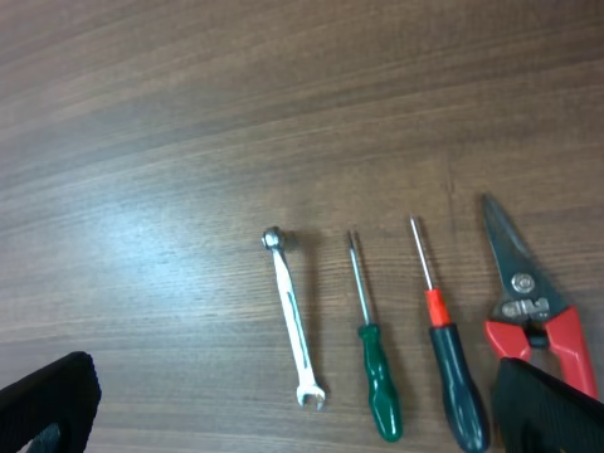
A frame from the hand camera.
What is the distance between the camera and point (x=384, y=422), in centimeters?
25.5 centimeters, roughly.
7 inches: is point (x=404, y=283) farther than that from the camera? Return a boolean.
True
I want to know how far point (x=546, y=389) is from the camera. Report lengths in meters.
The camera is 0.076 meters from point (x=546, y=389).
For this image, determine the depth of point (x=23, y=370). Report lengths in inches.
Depth: 14.6 inches.
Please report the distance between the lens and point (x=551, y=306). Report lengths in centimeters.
Roughly 24.1 centimeters from the viewpoint.
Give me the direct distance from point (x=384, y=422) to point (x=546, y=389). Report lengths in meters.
Best guess: 0.201 meters.
